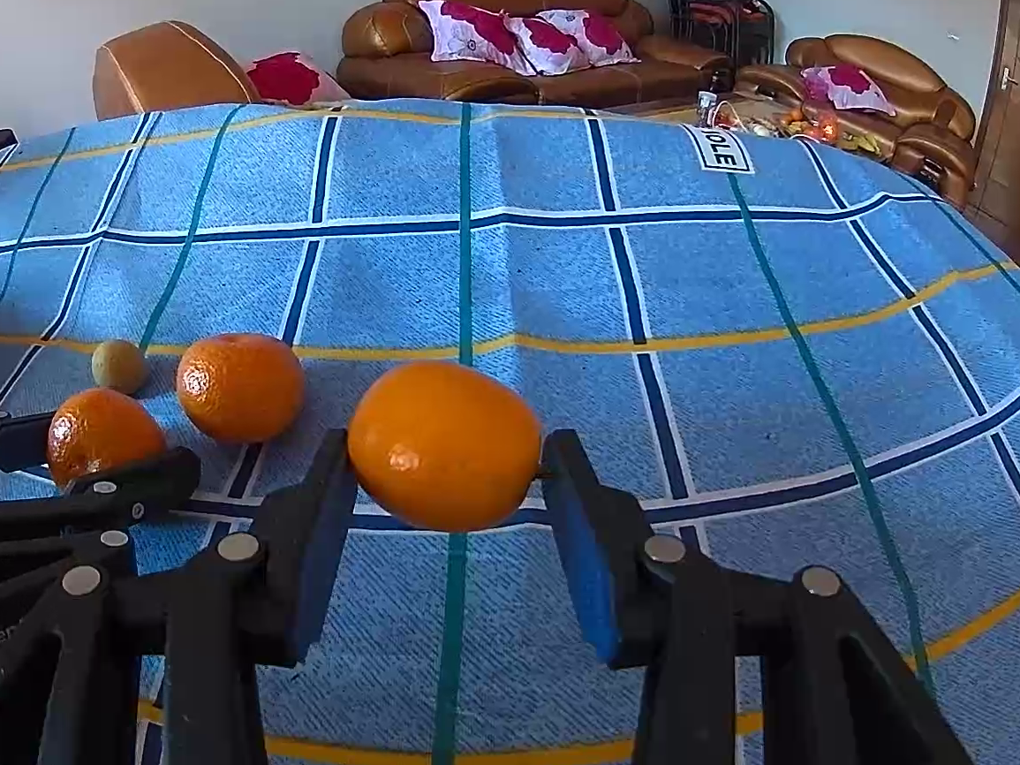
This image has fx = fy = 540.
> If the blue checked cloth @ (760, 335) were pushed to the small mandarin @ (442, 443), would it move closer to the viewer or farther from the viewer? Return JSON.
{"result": "closer"}
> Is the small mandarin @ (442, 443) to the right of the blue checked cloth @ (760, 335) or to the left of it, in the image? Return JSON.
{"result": "left"}
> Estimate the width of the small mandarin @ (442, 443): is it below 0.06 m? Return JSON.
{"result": true}
